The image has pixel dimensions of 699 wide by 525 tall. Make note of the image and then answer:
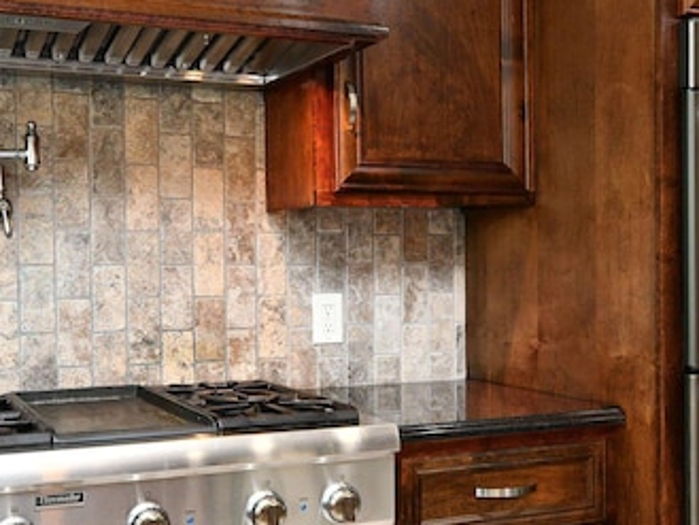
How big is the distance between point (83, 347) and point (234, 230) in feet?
1.48

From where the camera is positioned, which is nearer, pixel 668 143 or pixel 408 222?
pixel 668 143

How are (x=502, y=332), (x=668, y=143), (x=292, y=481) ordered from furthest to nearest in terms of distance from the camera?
(x=502, y=332) > (x=668, y=143) > (x=292, y=481)

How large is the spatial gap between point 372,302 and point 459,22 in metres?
0.71

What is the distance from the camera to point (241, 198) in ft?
7.55

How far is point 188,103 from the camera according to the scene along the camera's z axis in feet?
7.35

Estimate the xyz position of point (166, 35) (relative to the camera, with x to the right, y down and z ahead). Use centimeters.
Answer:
(-37, -45, 192)

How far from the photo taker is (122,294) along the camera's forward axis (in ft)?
7.10

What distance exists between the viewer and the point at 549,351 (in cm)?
227

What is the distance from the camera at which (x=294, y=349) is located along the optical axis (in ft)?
7.75

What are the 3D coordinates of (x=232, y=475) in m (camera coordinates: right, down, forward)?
(-0.20, 0.36, 1.62)

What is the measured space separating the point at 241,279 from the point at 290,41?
62 cm

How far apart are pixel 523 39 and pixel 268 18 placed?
760 millimetres

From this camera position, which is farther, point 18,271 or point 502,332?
point 502,332

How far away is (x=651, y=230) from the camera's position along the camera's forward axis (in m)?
1.99

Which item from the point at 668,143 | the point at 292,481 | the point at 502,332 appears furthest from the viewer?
the point at 502,332

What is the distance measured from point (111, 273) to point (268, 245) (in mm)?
392

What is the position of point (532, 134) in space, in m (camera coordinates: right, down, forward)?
(0.42, -0.30, 2.30)

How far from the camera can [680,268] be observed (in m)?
1.99

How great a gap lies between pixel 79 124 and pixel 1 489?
950 mm

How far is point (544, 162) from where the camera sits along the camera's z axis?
2282 mm

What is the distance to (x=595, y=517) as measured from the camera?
2.03m
